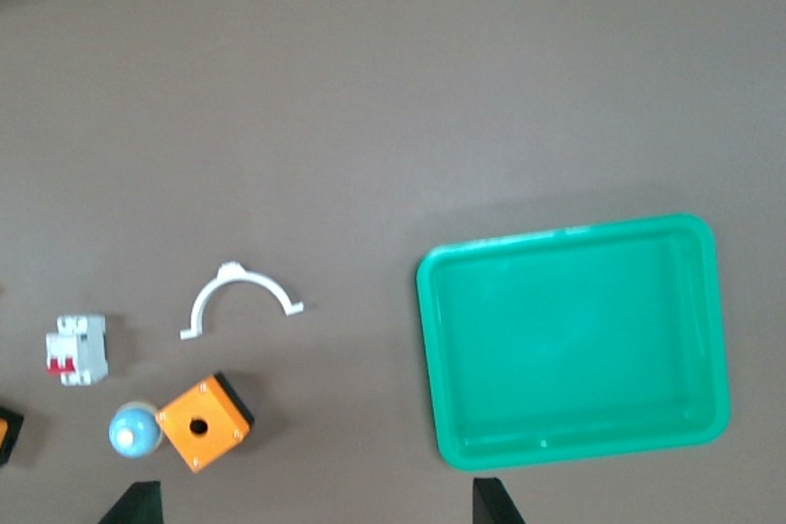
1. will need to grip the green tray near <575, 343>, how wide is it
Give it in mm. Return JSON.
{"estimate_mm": 328}
